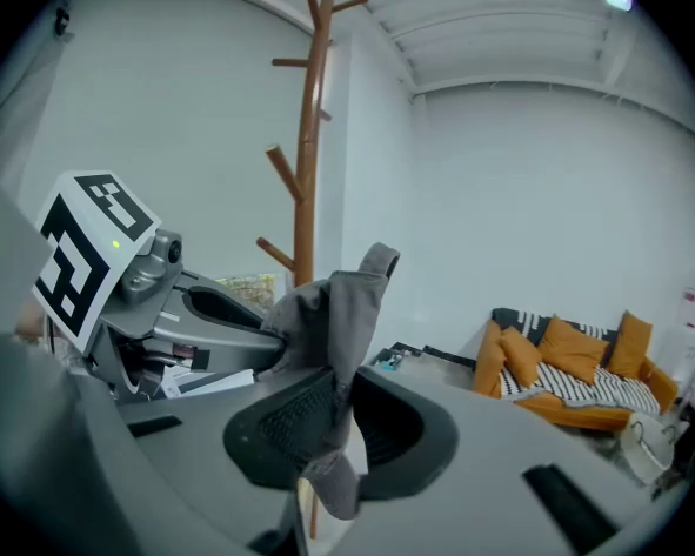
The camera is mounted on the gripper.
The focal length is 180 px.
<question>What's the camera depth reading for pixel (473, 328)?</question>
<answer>143.0 cm</answer>
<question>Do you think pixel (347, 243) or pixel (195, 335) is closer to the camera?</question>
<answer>Pixel (195, 335)</answer>
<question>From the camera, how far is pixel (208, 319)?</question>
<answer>11.4 cm</answer>
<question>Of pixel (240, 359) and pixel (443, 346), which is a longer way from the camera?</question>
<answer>Pixel (443, 346)</answer>
